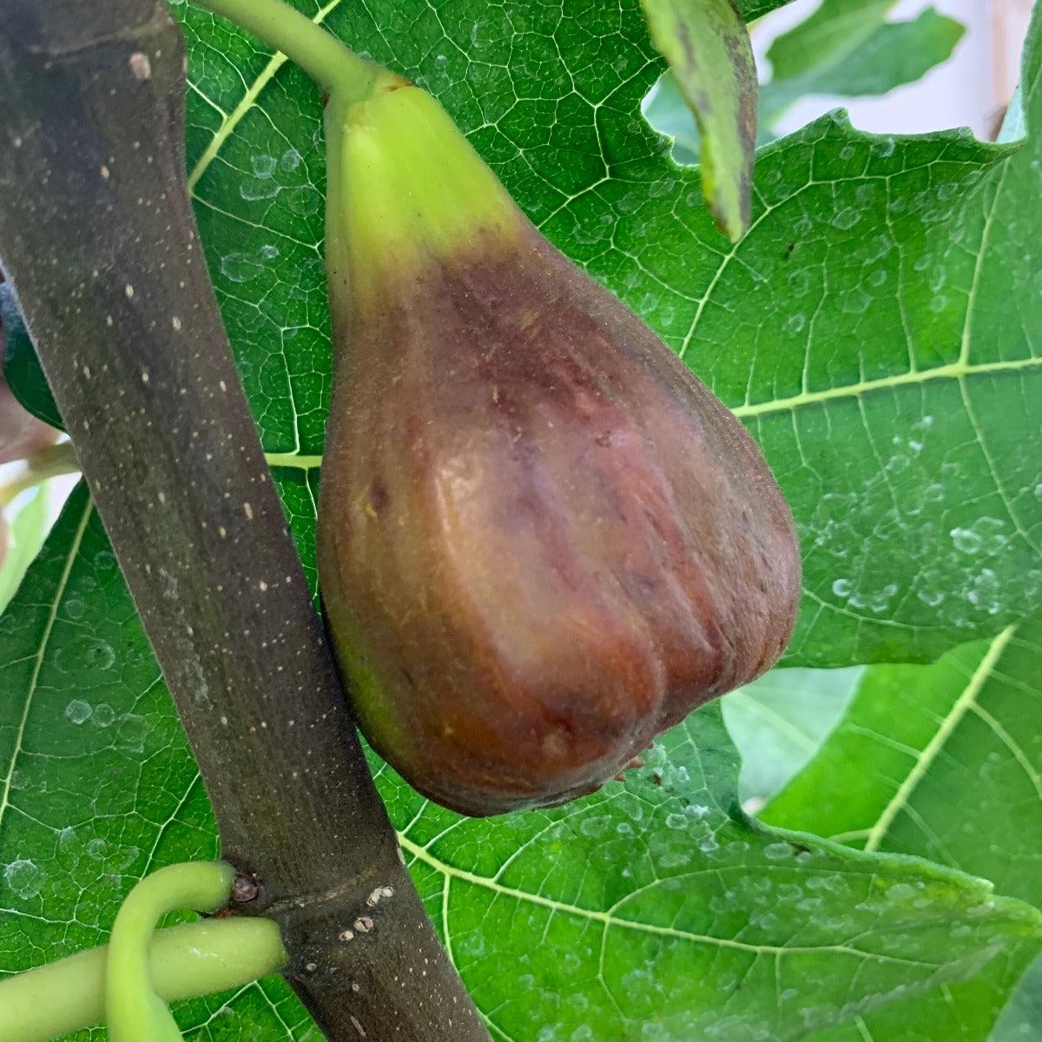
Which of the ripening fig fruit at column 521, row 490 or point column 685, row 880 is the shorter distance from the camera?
The ripening fig fruit at column 521, row 490.
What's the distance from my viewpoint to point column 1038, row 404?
22.6 cm.
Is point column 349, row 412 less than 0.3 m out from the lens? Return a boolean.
True
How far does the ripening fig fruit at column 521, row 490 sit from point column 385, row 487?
1.2 cm.
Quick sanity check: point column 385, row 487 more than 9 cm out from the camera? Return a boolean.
True
